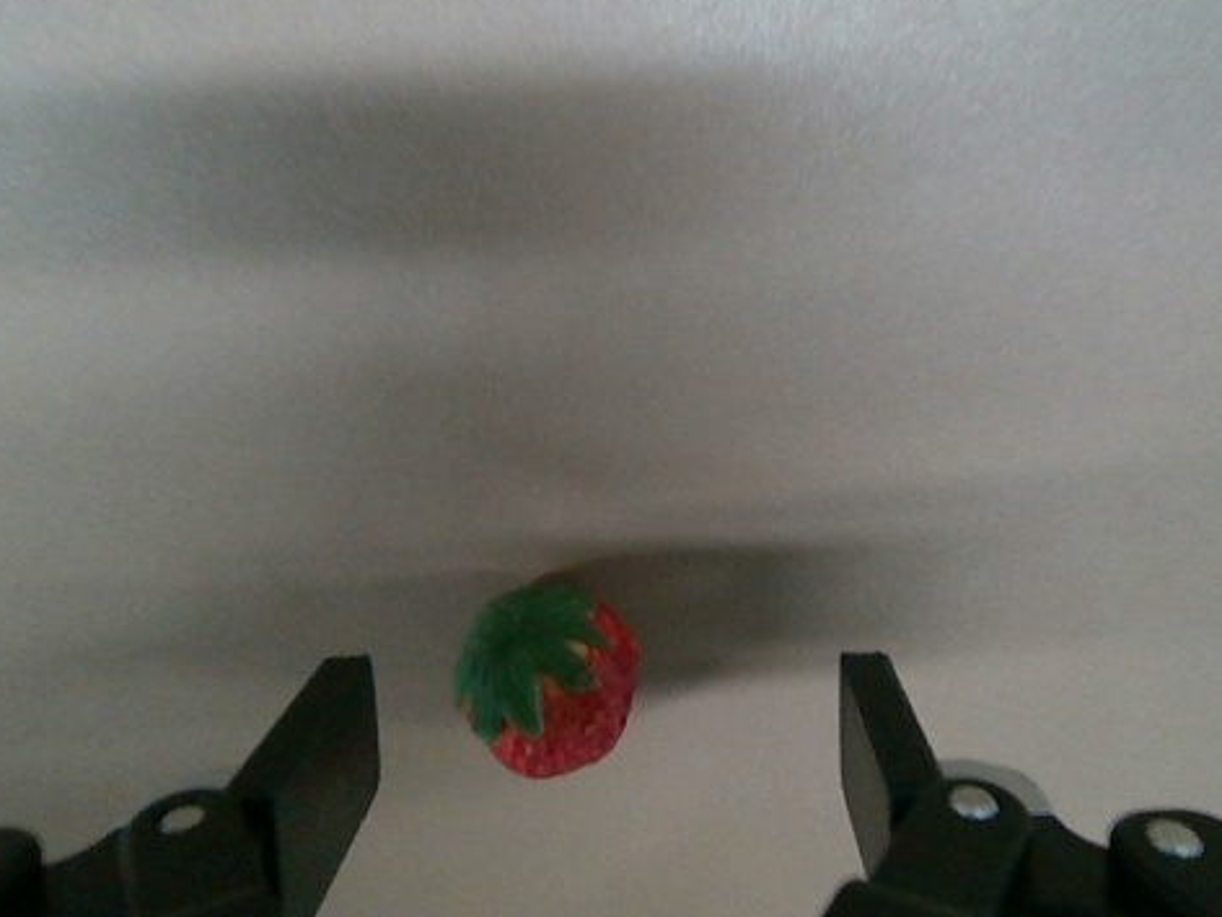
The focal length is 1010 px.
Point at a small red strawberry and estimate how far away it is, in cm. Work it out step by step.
Position in the image: (550, 661)
Edges: (505, 763), (589, 594)
Size in the image = √((589 − 505)² + (763 − 594)²) = 189 px
Real size ≈ 3.1 cm
Distance from the camera = focal length × real size / size in the image = 1010 × 3.1 / 189 = 16.6 cm
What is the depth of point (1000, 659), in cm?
19.2
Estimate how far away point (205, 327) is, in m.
0.172
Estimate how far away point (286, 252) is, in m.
0.169
